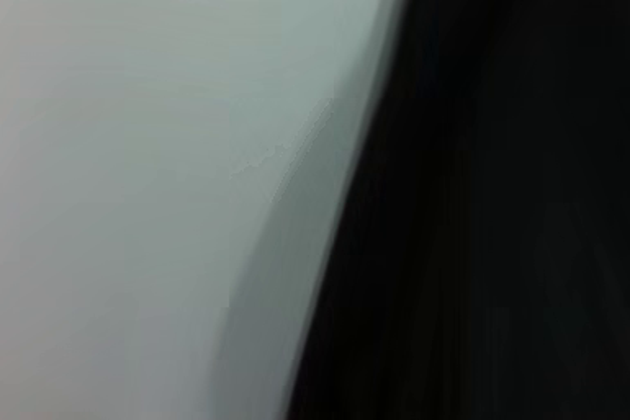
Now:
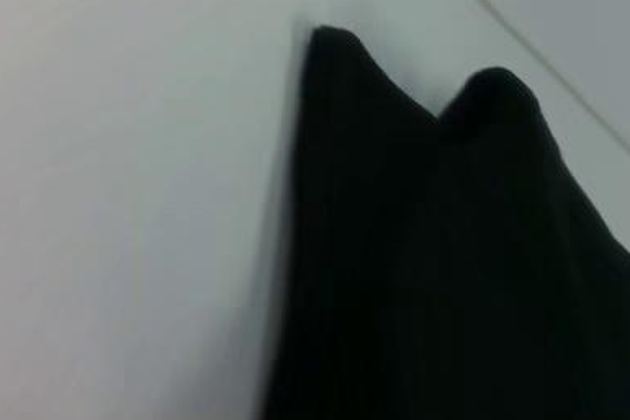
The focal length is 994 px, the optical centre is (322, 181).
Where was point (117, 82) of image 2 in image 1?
out of view
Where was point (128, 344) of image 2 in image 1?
[268, 34]
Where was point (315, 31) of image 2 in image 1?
out of view
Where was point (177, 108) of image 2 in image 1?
out of view
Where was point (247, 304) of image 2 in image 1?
[367, 39]
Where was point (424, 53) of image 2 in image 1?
out of view
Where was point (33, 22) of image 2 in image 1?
out of view
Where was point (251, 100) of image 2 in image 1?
out of view
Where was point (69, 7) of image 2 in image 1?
out of view
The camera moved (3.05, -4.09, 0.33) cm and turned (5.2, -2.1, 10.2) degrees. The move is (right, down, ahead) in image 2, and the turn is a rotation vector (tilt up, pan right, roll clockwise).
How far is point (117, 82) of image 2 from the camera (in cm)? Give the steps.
Match in image 1: out of view, so can't triangulate
Depth: about 21.1 cm
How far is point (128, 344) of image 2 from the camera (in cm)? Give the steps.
Match in image 1: (268, 34)
Lens distortion: small
With the camera's turn undone = (268, 34) rotated by (-5.2, 2.1, -10.2) degrees = (288, 133)
Parallax in y = 133 - 344 = -211 px
Pixels from centre = 133 - 181 = -48 px
Depth = (focal length * move down - pixels from centre * move ahead) / parallax = (994 * (-4.09) - (-48) * 0.33) / (-211) = (-4065.46 - (-15.84)) / (-211) = -4049.62 / (-211) = 19.2 cm
